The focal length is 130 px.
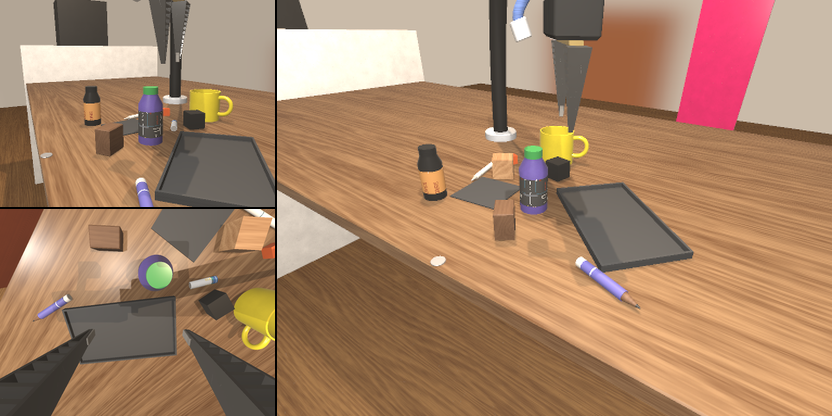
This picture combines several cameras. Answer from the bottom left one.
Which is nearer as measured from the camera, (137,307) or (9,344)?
(137,307)

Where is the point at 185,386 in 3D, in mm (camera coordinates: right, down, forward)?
(131, 205, 359)

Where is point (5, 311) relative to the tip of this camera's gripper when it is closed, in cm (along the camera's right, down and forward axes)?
(-29.1, -2.1, 16.2)

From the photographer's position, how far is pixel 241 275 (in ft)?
0.84

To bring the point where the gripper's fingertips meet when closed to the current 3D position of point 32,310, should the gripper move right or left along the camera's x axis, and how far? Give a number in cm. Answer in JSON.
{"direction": "left", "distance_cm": 23.2}

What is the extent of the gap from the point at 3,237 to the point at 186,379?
0.84m

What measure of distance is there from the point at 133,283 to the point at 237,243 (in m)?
0.18

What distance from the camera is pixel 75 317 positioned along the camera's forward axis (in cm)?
28.6

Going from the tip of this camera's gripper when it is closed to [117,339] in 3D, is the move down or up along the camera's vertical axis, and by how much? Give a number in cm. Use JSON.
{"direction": "down", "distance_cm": 4.3}

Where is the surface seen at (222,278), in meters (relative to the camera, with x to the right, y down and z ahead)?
(0.169, -0.067, 0.259)

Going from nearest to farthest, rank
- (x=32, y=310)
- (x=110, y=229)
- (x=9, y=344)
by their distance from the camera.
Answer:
(x=110, y=229) < (x=32, y=310) < (x=9, y=344)

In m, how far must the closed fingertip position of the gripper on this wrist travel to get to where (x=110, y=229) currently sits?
0.16

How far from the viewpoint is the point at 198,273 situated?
10.06 inches

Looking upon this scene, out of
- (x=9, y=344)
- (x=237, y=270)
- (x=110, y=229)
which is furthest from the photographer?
(x=9, y=344)

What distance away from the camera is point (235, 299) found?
0.27 m

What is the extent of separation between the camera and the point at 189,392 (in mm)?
366

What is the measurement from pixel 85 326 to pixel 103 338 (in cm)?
5.0

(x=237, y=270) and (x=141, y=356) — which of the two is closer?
(x=237, y=270)

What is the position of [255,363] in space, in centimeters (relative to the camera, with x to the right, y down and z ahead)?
(30.2, 13.1, 33.1)

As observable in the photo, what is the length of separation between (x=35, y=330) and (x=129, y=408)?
1.105ft

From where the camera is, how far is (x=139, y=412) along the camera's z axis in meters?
0.40

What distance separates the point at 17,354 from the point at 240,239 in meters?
0.52

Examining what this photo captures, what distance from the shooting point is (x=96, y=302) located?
0.907 ft

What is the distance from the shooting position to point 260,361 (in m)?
0.33

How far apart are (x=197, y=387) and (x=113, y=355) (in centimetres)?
24.7

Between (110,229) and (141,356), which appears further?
(141,356)

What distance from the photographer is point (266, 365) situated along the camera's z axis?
332 millimetres
